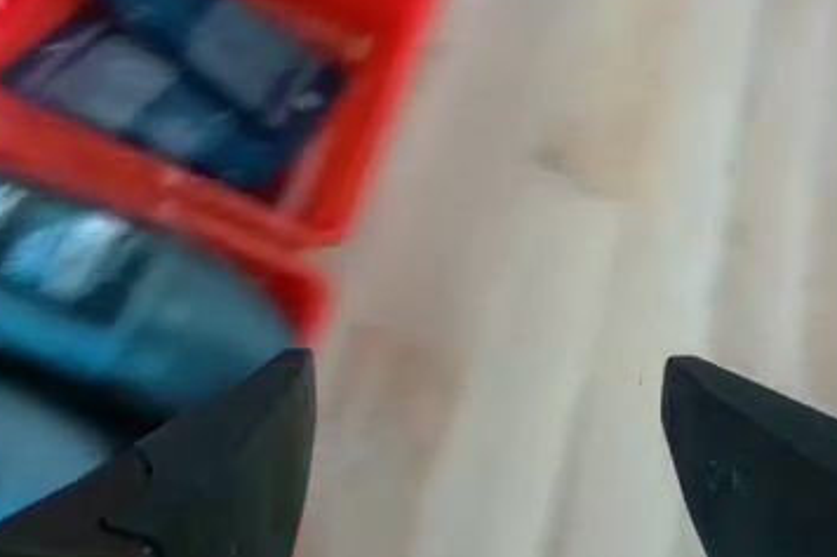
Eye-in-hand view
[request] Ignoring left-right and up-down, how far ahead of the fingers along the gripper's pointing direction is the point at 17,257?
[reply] About 71 mm along the axis.
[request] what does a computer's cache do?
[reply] It keeps frequently used data close at hand so it can be accessed faster.
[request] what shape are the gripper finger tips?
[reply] Tapered, wedge-like
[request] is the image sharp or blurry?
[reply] It's blurry, with soft edges across most of the scene.
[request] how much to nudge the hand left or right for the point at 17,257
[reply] Roughly 106 mm left for the point at 17,257.
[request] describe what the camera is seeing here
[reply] Two dark gripper fingers are over a pale wood-look surface, with red containers holding blue items on the left.
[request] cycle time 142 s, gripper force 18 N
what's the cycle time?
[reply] 142 s
